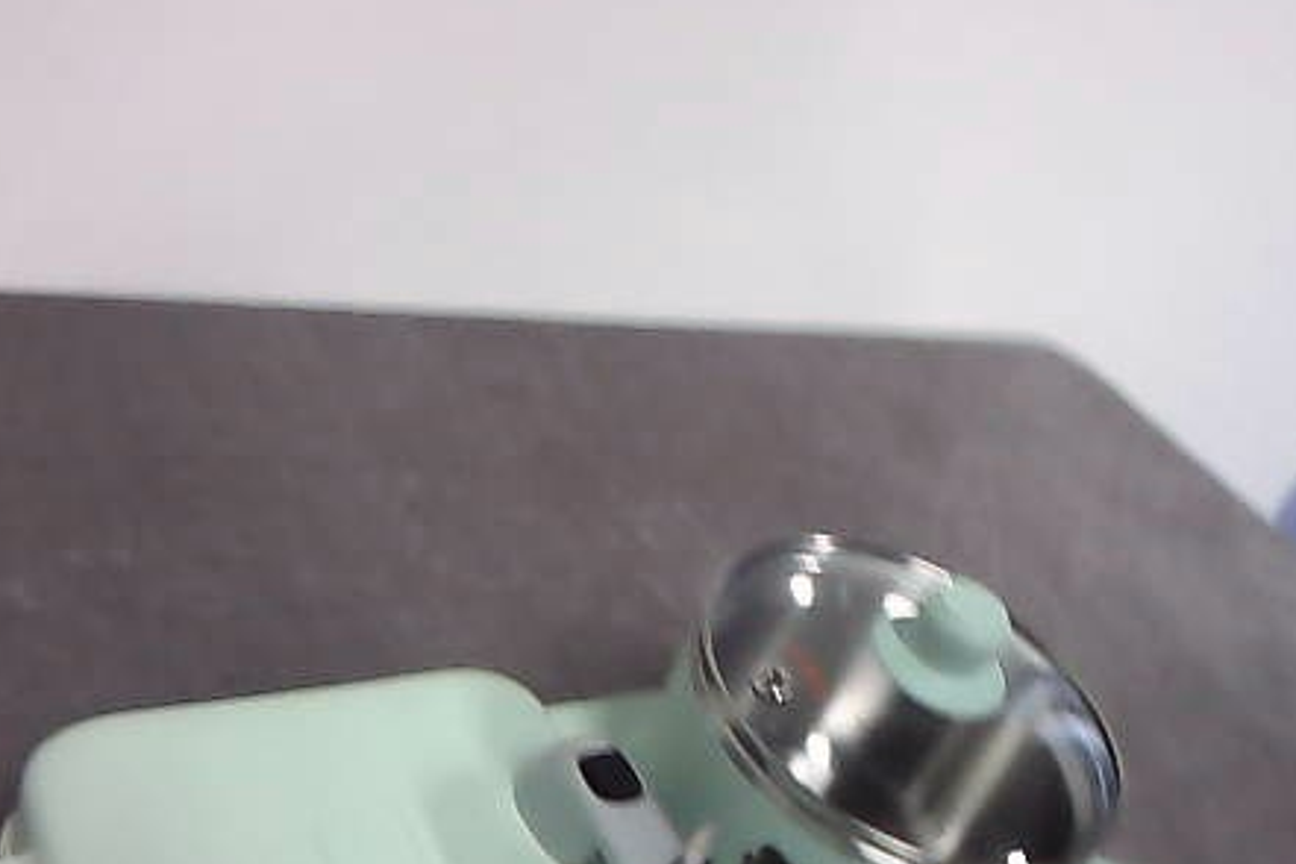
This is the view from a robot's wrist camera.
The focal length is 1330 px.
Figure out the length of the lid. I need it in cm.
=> 15.1
